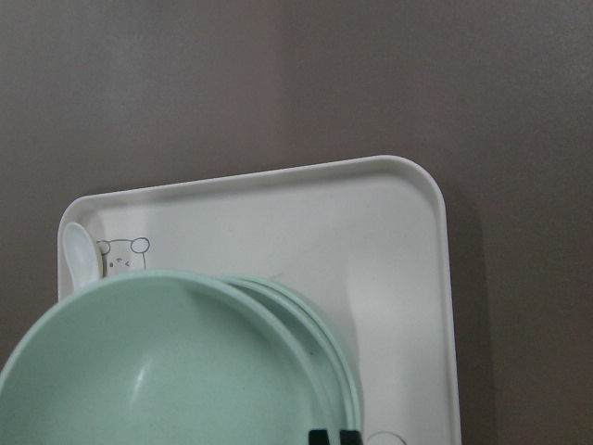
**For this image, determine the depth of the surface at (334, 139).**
26.8 centimeters

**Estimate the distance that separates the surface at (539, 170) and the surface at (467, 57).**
7.3 centimeters

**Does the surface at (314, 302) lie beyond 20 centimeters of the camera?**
Yes

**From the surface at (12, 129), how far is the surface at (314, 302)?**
34.5 centimeters

